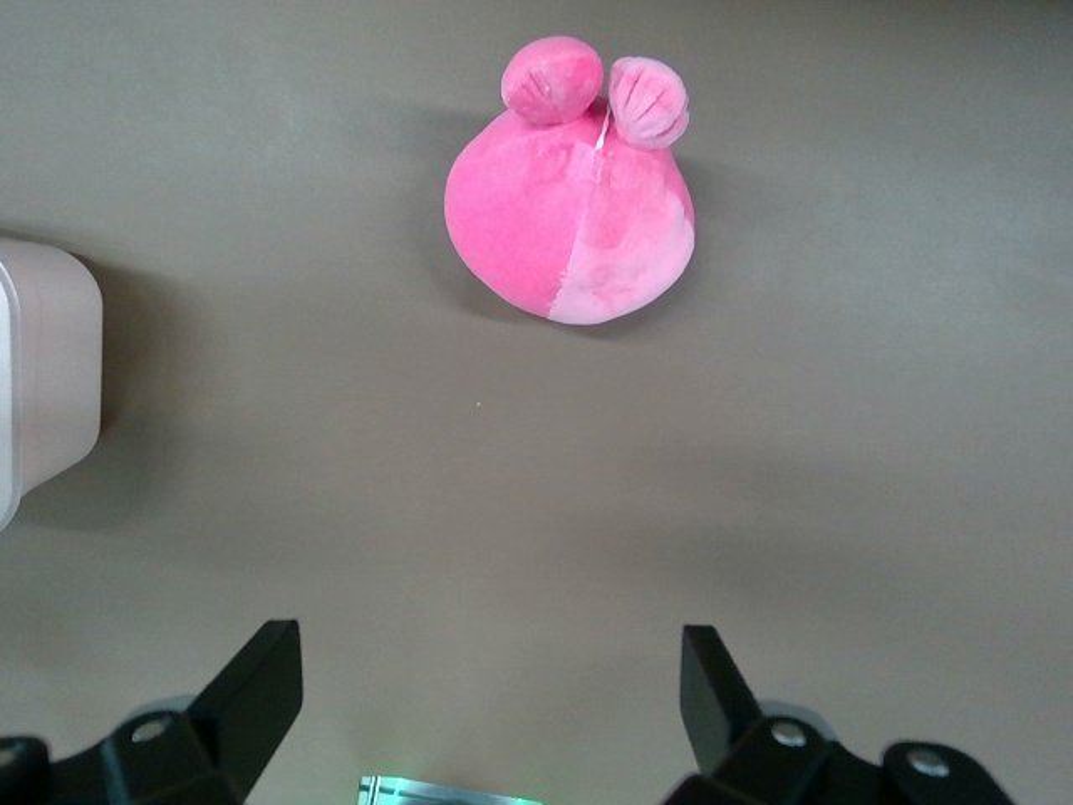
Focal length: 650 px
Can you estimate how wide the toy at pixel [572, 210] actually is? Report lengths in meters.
0.170

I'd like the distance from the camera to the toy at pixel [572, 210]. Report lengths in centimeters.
41.6

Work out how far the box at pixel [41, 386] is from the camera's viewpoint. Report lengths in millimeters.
468

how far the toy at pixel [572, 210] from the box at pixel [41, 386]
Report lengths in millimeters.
404

